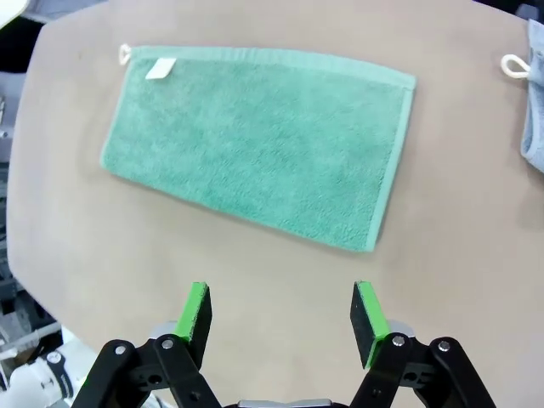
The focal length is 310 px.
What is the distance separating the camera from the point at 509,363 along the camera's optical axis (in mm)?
227

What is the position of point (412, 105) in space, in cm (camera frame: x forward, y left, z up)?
(25.1, -12.7, 9.7)

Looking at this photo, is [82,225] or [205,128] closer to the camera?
[205,128]

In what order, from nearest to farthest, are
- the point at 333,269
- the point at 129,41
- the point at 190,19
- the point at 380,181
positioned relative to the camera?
the point at 380,181 < the point at 333,269 < the point at 190,19 < the point at 129,41

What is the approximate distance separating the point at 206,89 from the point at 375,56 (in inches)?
7.21

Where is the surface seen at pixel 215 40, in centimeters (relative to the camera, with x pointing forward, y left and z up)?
(31.3, 6.8, 19.7)

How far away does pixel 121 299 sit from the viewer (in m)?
0.396

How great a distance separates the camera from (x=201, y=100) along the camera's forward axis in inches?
12.68

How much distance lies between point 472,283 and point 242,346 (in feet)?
0.840

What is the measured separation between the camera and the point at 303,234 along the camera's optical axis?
293 mm

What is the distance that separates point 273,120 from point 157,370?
254mm

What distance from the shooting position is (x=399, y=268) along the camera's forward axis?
267 mm

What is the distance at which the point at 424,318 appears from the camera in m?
0.261

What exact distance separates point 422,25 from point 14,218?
0.808 metres

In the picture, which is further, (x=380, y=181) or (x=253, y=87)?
(x=253, y=87)

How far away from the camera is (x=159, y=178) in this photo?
349 millimetres

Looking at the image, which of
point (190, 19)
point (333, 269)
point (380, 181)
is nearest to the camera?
point (380, 181)

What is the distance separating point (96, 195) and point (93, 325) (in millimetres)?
222

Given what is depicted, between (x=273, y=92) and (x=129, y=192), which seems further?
(x=129, y=192)

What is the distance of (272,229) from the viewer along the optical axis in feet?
1.010

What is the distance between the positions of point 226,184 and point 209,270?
0.100 meters

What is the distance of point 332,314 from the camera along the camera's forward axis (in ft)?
0.959

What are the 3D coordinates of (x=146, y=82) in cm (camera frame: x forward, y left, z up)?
(34.9, 16.4, 16.5)
